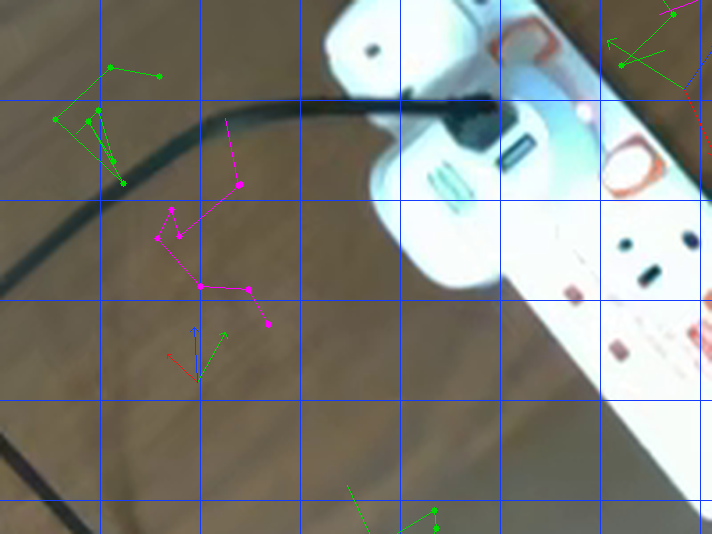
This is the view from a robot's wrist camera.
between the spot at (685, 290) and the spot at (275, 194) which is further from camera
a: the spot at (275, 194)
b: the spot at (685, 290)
a
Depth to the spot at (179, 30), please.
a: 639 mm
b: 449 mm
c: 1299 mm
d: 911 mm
b
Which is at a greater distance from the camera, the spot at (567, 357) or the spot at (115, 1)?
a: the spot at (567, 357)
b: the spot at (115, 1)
b
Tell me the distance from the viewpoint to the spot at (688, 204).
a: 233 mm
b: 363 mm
b
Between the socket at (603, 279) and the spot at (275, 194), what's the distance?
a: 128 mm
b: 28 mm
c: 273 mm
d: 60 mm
a
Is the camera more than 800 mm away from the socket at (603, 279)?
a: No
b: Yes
a
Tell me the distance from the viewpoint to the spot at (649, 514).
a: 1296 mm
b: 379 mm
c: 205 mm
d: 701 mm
b
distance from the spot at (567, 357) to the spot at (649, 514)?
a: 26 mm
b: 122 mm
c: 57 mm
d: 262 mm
c
